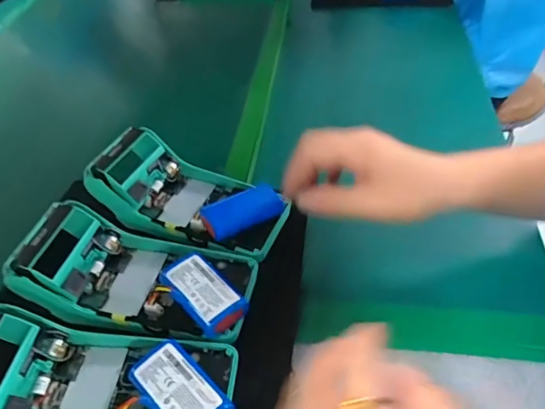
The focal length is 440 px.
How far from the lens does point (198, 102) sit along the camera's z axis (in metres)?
1.063

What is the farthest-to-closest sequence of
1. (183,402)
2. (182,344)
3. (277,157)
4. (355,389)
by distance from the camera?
(277,157)
(182,344)
(183,402)
(355,389)

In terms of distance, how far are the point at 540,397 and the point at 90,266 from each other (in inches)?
13.77

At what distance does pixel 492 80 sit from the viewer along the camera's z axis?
0.873 m

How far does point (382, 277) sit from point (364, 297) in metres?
0.025

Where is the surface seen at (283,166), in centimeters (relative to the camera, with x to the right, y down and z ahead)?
(2.9, -9.9, 114.5)

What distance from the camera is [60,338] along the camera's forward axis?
31.4 cm

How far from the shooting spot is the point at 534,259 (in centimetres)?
37.7

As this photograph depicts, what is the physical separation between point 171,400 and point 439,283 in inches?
9.61

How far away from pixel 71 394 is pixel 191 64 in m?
0.795

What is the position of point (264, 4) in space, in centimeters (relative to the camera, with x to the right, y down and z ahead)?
(-1.4, -35.1, 77.8)

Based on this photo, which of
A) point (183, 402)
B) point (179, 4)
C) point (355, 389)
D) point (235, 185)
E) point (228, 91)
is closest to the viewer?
point (355, 389)

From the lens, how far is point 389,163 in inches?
12.40

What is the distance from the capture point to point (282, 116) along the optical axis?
3.358 ft

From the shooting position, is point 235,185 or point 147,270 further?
point 235,185

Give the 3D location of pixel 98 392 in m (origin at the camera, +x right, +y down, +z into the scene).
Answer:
(-0.117, 0.126, 0.307)

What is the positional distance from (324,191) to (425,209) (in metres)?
0.077

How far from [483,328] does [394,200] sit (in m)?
0.136

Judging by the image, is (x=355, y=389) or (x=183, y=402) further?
(x=183, y=402)

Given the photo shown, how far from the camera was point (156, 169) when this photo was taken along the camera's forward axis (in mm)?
418

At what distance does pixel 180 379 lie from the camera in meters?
0.281

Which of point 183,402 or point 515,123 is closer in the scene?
point 183,402

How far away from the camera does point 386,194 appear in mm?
318
